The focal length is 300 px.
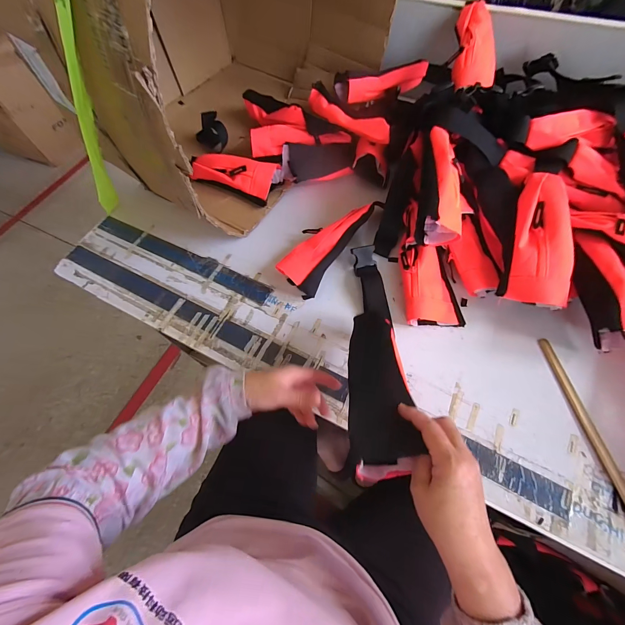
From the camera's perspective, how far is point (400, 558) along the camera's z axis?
0.486 metres

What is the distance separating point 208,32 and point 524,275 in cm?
103.0

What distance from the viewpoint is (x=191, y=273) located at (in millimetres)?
608

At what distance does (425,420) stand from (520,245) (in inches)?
13.76

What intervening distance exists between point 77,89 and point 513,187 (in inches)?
27.32

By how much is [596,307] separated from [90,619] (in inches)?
26.08

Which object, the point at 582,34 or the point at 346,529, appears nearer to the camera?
the point at 346,529

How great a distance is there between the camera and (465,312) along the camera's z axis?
0.536 metres

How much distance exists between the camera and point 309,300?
566mm

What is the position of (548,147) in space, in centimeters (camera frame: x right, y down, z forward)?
(39.8, -27.8, 49.9)

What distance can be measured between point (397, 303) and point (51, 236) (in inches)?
77.71

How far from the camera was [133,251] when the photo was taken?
25.00 inches

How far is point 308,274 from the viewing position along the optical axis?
0.544m

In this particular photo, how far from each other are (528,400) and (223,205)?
2.238 ft

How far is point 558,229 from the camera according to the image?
0.463 m

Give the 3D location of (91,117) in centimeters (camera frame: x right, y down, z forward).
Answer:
(-33.8, -29.8, 45.2)

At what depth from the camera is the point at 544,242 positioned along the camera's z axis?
0.466m

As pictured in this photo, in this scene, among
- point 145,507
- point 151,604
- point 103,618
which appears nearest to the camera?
point 103,618

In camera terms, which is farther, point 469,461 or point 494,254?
point 494,254

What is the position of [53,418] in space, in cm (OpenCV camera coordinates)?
(-105.5, 43.4, 120.9)

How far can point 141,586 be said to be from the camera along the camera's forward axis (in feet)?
0.653

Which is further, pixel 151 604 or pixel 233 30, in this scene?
pixel 233 30

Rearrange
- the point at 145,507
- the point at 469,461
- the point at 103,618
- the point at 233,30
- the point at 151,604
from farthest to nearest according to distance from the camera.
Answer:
the point at 233,30 > the point at 145,507 > the point at 469,461 > the point at 151,604 > the point at 103,618
